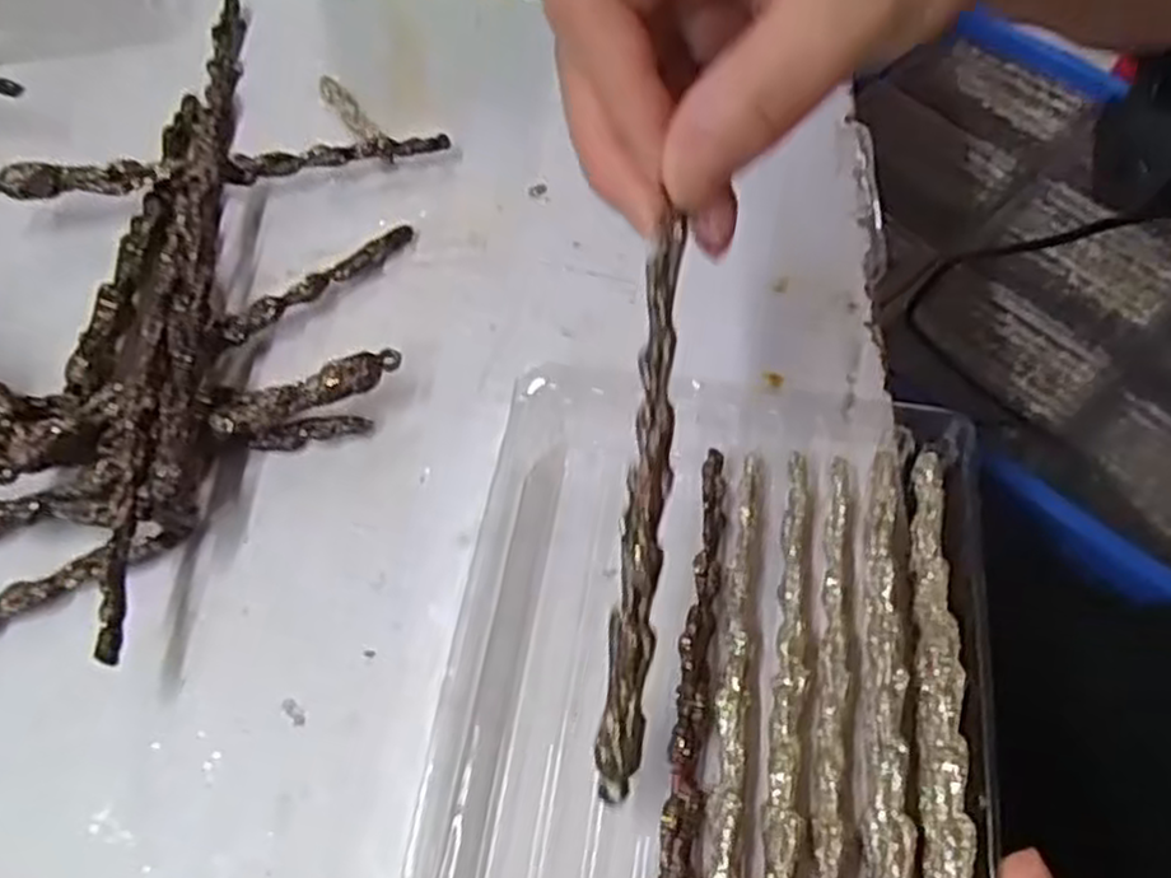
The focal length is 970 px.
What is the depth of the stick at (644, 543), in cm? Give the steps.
Edge pixels: (678, 213), (614, 803)
Real size ≈ 14.4 cm
Size in the image = √((678 - 614)² + (803 - 213)²) = 593 px
Distance = focal length · real size / size in the image = 970 · 14.4 / 593 = 23.6 cm
